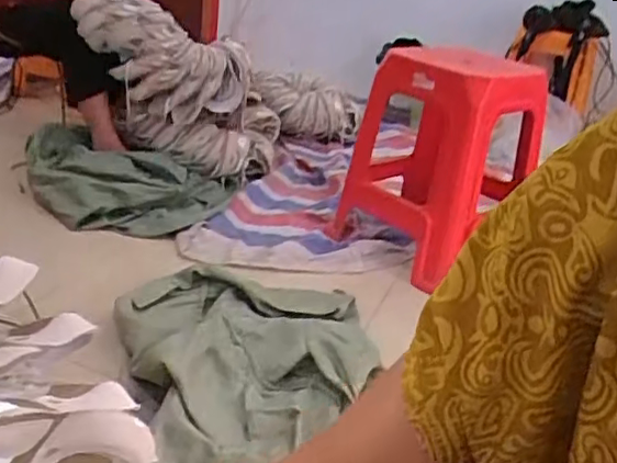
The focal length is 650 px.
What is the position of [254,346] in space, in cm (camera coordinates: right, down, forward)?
(-9.3, 19.6, 111.4)

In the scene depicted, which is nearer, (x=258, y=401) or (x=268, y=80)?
(x=258, y=401)

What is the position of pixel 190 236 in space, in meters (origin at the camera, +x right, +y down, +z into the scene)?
(-0.278, 0.012, 1.540)

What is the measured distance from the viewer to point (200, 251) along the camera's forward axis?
153.3 cm

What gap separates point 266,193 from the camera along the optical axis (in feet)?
6.112

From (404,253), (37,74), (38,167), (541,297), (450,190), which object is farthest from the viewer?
(37,74)

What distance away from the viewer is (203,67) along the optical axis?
1.692 m

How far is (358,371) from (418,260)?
0.488m

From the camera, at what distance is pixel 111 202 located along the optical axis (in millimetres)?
1602

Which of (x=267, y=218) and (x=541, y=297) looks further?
(x=267, y=218)

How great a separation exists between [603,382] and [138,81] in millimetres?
1554

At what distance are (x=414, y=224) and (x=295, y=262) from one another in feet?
1.180

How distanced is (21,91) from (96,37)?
3.019 feet

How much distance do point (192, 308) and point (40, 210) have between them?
0.594 meters

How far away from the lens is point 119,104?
1692 millimetres

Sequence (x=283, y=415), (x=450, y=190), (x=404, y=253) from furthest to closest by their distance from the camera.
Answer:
(x=404, y=253)
(x=450, y=190)
(x=283, y=415)

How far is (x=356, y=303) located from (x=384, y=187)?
50.4cm

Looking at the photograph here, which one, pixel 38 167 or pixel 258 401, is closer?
pixel 258 401

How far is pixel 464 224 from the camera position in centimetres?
145.4

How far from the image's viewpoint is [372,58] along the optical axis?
2375mm

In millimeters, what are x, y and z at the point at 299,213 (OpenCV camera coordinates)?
(-25, -48, 1744)

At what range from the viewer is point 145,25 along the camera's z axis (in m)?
1.536

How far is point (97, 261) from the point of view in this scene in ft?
4.881
